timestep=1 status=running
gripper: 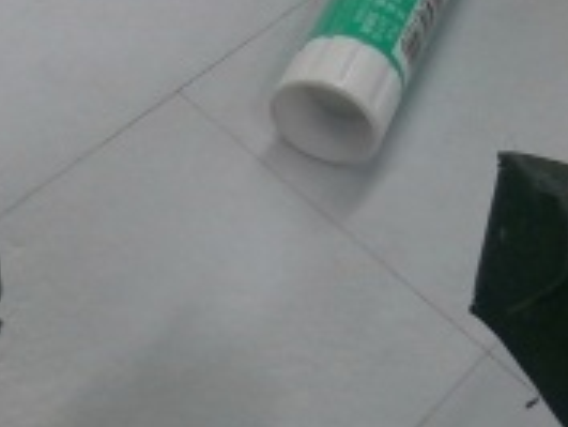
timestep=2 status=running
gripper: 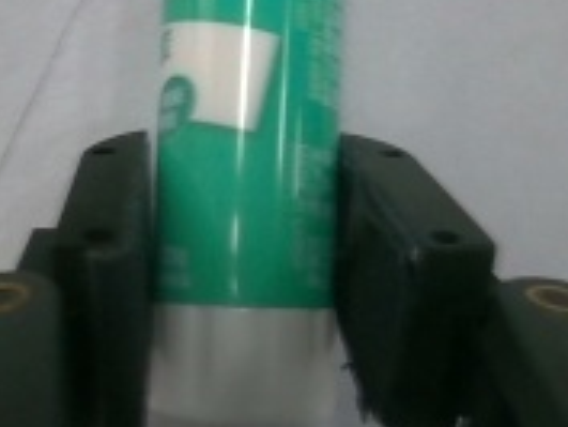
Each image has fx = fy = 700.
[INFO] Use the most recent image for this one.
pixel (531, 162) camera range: 11.6 centimeters
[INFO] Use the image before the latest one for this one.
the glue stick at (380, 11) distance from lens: 15.5 centimeters
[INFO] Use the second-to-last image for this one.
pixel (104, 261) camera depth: 14.5 centimeters
